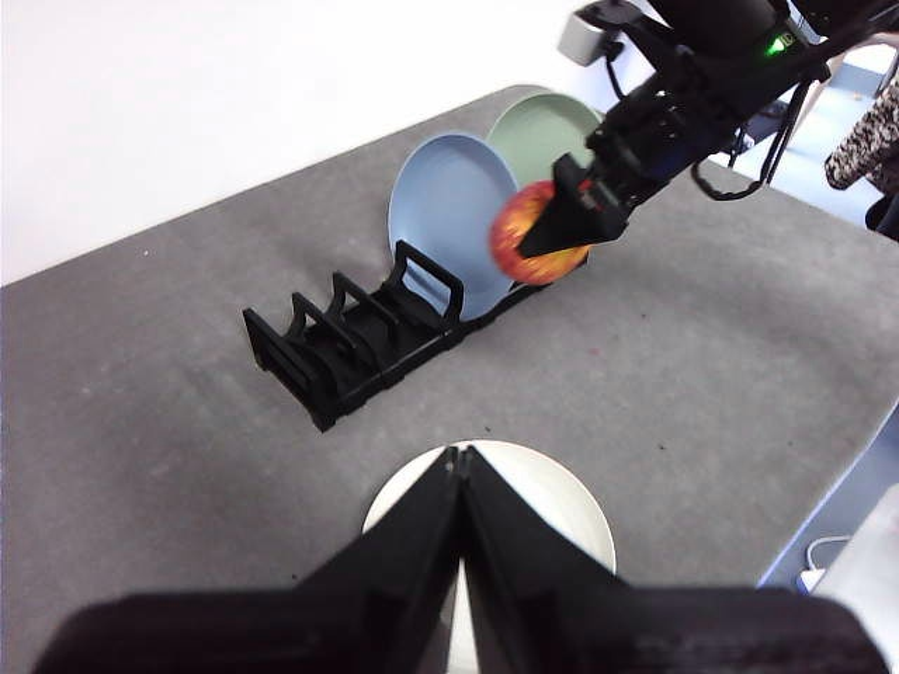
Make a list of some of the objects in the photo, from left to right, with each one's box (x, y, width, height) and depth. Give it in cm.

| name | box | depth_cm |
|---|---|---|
| black dish rack | [243, 240, 302, 191] | 64.9 |
| white plate | [362, 440, 253, 234] | 56.8 |
| blue plate | [388, 133, 129, 187] | 70.2 |
| green plate | [486, 93, 117, 94] | 75.4 |

